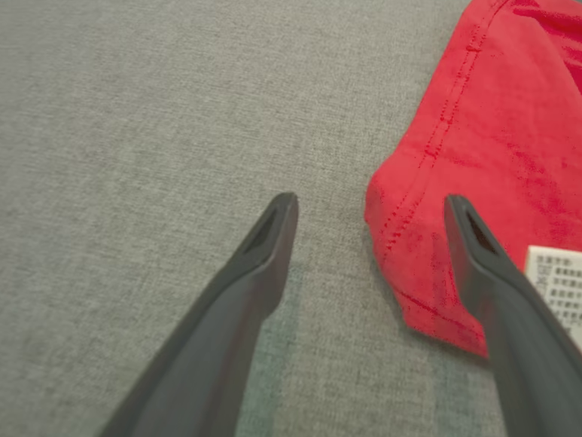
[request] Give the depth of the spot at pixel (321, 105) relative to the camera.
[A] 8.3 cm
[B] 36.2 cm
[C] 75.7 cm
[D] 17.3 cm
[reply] [D]
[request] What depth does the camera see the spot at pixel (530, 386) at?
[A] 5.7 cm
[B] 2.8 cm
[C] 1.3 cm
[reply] [A]
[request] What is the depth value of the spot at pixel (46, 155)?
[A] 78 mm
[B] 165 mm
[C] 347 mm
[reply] [B]
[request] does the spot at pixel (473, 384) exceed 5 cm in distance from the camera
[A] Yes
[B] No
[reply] [A]
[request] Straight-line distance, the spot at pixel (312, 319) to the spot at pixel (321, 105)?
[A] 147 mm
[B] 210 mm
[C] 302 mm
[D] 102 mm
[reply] [D]
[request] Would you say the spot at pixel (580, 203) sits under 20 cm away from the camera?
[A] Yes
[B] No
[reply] [A]
